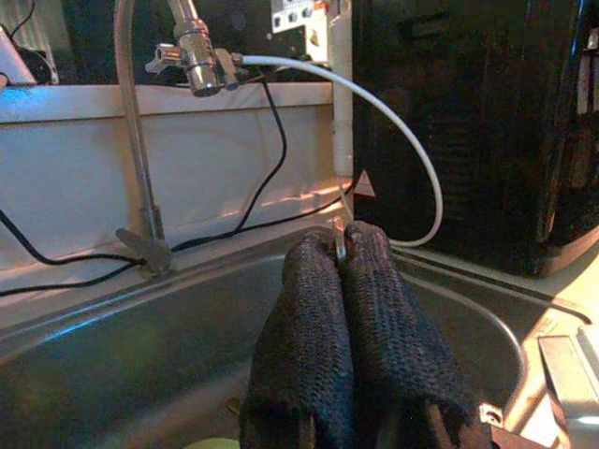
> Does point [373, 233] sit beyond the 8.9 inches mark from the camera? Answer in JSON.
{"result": false}
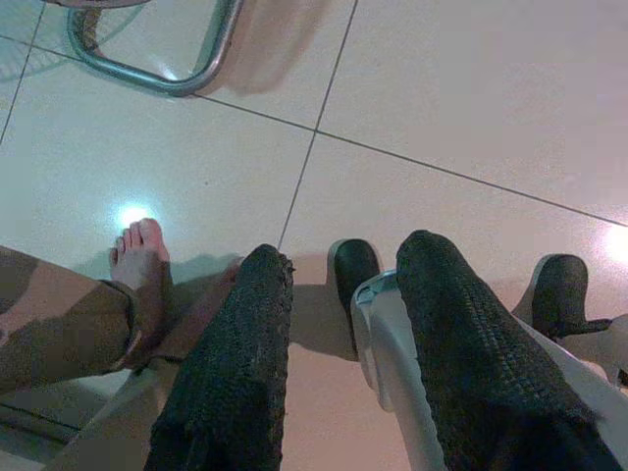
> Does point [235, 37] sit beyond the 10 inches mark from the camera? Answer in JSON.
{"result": true}
